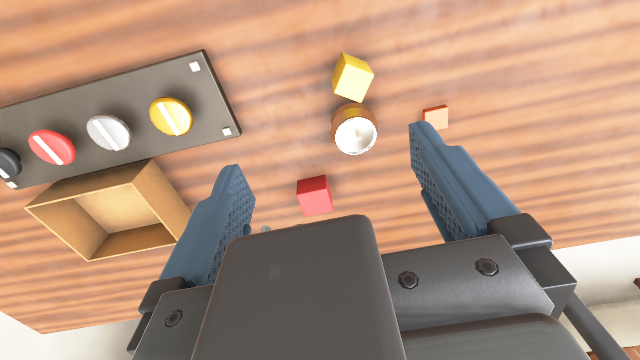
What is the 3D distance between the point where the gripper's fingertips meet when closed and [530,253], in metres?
0.104

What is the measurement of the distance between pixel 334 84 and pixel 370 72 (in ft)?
0.125

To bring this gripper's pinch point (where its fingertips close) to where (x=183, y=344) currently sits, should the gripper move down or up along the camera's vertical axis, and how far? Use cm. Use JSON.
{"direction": "down", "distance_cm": 4.8}

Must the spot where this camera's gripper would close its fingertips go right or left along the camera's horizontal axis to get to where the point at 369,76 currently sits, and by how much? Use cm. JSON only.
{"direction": "right", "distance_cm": 4.4}

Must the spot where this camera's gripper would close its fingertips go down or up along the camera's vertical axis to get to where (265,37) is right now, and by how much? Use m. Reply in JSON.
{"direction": "up", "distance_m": 0.138}

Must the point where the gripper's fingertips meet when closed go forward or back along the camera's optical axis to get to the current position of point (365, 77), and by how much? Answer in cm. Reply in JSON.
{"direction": "forward", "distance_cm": 10.5}

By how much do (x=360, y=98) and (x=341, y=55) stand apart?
5.3cm

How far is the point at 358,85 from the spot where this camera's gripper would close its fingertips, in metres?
0.141

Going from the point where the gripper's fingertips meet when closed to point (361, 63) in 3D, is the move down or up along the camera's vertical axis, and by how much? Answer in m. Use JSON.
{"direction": "up", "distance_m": 0.110}

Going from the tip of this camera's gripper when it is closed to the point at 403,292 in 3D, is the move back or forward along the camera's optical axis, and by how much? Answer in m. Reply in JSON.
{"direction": "back", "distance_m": 0.095}

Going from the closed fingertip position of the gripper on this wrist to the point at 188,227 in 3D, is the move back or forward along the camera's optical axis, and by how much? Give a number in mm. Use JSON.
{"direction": "back", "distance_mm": 39}

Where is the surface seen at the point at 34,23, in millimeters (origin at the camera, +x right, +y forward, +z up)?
(-282, 273, 155)

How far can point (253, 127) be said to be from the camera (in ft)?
1.129

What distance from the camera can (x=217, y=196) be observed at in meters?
0.132

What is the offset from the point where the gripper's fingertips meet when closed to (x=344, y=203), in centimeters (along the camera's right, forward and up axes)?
(3.4, 26.4, -4.5)

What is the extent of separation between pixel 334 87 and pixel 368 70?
0.118 feet

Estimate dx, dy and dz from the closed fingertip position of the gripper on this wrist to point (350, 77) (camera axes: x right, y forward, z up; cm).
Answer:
(2.6, 10.5, 8.9)

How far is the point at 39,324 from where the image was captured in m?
0.606

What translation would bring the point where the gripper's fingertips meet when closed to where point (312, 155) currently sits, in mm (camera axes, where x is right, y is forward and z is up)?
(-13, 212, 24)

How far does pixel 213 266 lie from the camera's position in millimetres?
110
